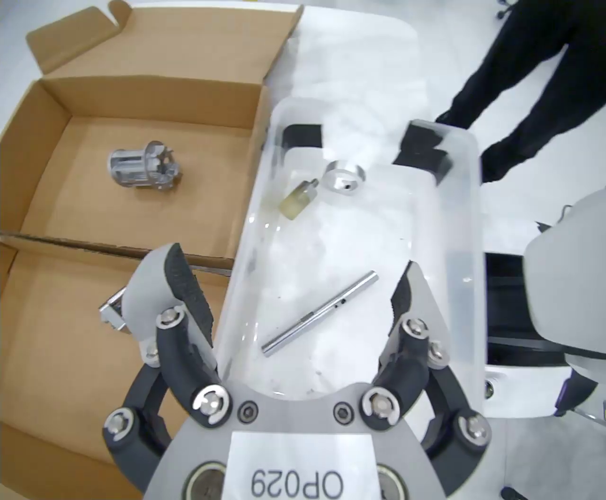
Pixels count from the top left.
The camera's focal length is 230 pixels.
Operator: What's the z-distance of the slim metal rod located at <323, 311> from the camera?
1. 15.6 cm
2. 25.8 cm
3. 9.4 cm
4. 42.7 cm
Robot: 2
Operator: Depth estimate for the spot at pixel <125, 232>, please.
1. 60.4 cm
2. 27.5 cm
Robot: 2
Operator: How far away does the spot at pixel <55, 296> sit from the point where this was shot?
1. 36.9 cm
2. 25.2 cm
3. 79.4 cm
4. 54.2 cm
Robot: 2
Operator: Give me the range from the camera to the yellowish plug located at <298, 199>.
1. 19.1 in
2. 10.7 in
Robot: 2
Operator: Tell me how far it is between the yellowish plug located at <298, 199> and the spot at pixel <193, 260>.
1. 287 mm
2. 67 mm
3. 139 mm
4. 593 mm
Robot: 3
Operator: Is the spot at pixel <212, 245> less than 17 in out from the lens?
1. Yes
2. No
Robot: 1
